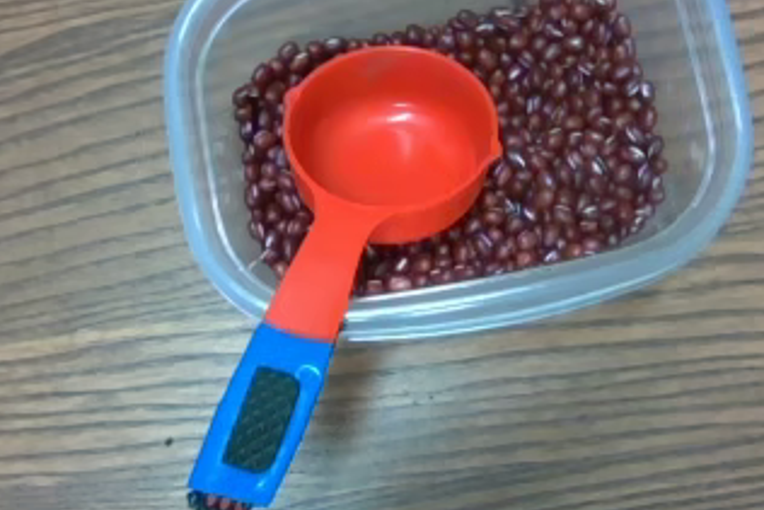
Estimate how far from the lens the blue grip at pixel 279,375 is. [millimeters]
200 millimeters
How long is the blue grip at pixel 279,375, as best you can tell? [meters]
0.043 meters
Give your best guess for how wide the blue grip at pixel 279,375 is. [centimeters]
2.2 centimeters
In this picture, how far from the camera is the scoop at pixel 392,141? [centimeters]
26.1 centimeters
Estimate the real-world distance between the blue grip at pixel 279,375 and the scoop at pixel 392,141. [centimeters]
10.0 centimeters
